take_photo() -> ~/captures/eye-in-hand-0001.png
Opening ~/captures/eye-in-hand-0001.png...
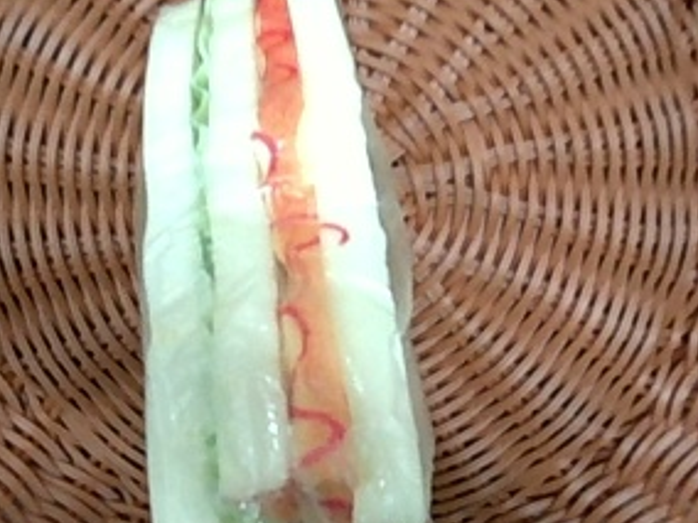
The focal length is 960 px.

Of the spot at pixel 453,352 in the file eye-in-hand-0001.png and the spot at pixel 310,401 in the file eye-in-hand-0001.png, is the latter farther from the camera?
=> No.
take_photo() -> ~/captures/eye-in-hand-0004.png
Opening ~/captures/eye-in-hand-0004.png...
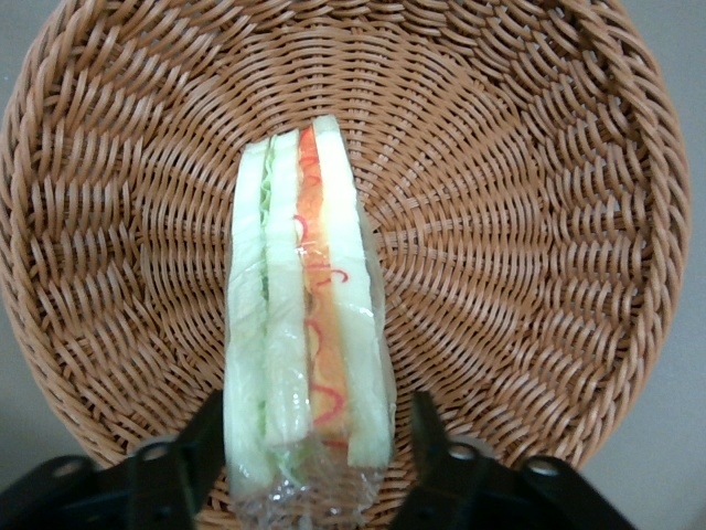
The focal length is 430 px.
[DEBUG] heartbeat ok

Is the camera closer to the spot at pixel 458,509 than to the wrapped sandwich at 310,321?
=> Yes.
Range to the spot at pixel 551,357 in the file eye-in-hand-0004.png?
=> 8.4 inches.
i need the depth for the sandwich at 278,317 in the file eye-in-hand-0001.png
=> 7.0 inches.
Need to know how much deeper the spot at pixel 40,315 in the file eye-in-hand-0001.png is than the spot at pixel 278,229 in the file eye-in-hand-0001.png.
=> 3.3 inches.
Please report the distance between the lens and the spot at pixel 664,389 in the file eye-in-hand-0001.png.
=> 10.7 inches.
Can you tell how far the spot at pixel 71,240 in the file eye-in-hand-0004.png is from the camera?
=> 7.9 inches.
